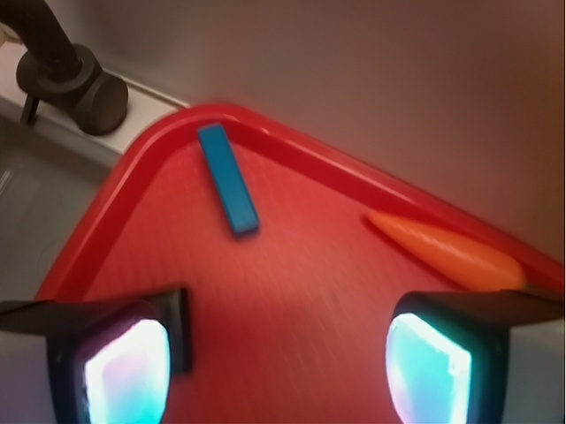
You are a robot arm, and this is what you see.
Input: what is distance of the surface at (x=363, y=354) to the camera
Round it.
Output: From where the picture was taken, the surface at (x=363, y=354) is about 17 centimeters away.
Input: Checking: how far is the surface at (x=285, y=98) from my camera right now? Round it.
Output: The image puts the surface at (x=285, y=98) at a depth of 18 centimeters.
Input: Give me the range from the camera to the surface at (x=294, y=379). Round it.
Output: From the viewpoint of this photo, the surface at (x=294, y=379) is 16 centimeters away.
